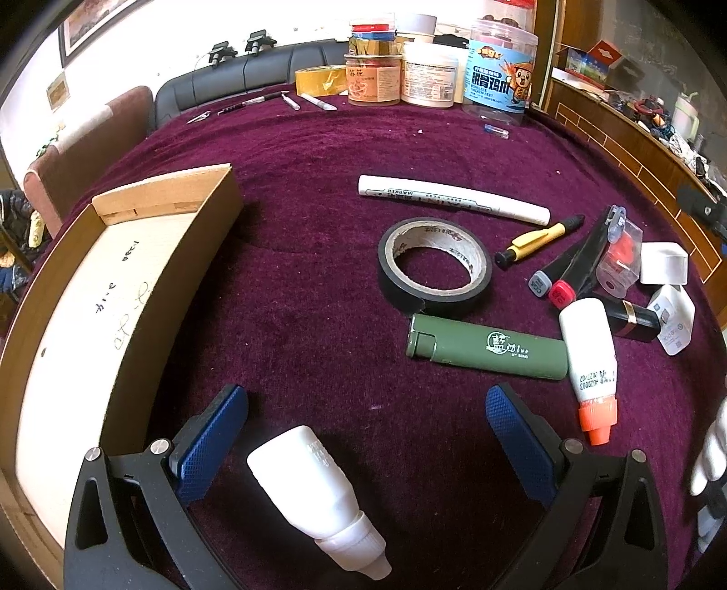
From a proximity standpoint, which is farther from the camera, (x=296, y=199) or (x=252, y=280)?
(x=296, y=199)

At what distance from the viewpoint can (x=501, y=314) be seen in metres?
0.132

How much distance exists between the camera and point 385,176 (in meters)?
0.204

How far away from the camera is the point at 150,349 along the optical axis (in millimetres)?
98

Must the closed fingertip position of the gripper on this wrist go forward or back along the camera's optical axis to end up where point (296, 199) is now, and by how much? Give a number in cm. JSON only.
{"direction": "forward", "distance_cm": 5.7}

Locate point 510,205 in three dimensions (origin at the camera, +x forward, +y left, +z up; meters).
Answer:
(0.167, -0.102, 0.071)

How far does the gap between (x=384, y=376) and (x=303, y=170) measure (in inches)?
7.26

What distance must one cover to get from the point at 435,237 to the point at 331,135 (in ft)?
0.643

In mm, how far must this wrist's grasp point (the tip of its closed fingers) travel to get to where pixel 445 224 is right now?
92

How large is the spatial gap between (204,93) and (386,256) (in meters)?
1.511

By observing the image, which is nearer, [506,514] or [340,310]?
[506,514]

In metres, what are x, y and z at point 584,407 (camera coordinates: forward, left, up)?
(0.093, -0.101, -0.046)

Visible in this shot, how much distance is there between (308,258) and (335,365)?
0.218ft

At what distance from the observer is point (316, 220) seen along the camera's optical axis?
17.3cm

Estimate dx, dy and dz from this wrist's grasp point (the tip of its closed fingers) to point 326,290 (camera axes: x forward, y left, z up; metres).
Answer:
(0.011, 0.019, 0.043)

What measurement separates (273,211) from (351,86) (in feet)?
0.937

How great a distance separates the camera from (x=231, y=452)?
3.76 inches

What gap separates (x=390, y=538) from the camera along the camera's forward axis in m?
0.078

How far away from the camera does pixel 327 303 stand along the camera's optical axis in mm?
137

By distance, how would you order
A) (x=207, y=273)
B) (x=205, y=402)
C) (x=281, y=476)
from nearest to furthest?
1. (x=281, y=476)
2. (x=205, y=402)
3. (x=207, y=273)

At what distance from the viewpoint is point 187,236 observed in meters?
0.120

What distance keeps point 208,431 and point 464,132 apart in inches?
14.24

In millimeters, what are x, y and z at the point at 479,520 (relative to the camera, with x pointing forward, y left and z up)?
(79, -45, -84)

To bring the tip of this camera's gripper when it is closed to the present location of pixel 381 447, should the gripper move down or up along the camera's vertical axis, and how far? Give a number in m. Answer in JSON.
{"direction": "down", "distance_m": 0.020}

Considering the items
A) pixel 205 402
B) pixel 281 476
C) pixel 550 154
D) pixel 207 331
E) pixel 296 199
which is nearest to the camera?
pixel 281 476

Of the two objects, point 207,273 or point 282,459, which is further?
point 207,273

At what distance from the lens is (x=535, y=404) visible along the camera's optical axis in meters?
0.104
